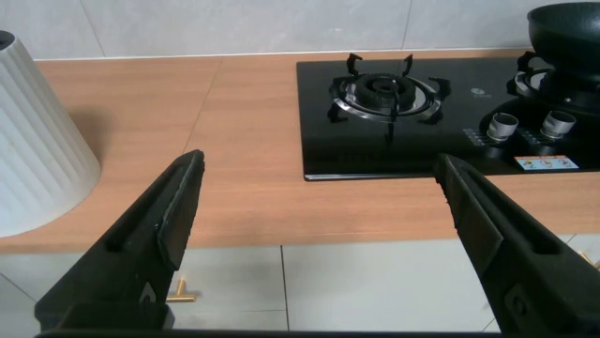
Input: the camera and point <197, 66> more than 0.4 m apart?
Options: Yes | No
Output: Yes
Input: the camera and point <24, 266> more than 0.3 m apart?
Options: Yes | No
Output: Yes
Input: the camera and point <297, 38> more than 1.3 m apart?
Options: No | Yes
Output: No
